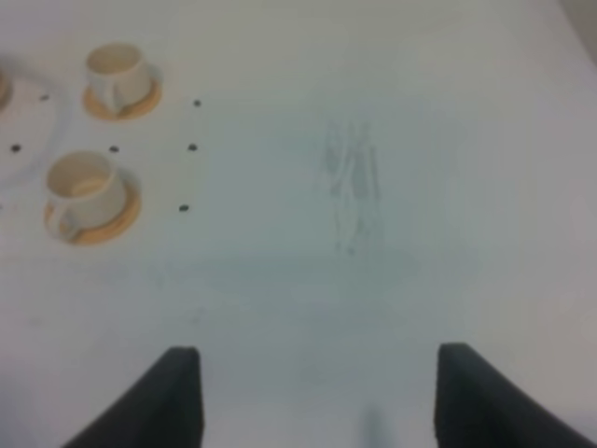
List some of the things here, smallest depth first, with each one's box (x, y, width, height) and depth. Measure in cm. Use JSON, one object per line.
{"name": "round wooden coaster", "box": [44, 182, 97, 63], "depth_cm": 44.7}
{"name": "beige cup", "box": [47, 151, 80, 89], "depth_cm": 45.0}
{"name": "beige cup", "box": [86, 43, 66, 72], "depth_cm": 50.3}
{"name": "round wooden coaster", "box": [83, 79, 78, 42], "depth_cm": 54.3}

